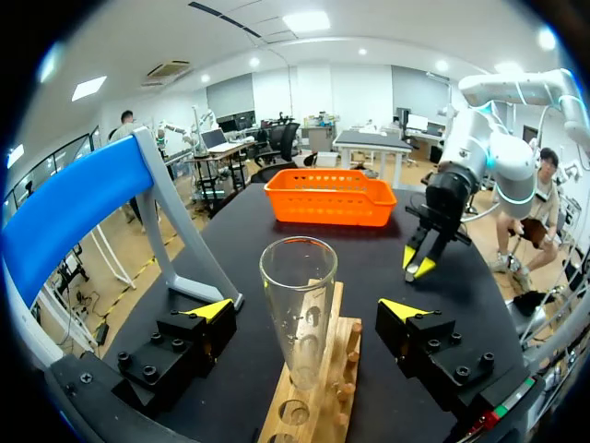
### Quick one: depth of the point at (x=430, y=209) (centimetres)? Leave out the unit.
28.1

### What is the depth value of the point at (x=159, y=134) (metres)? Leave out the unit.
1.824

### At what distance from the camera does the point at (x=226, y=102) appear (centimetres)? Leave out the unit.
464.0

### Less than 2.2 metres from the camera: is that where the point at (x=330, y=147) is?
no

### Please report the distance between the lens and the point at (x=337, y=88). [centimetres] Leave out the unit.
387.6

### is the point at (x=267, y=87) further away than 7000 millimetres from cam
no

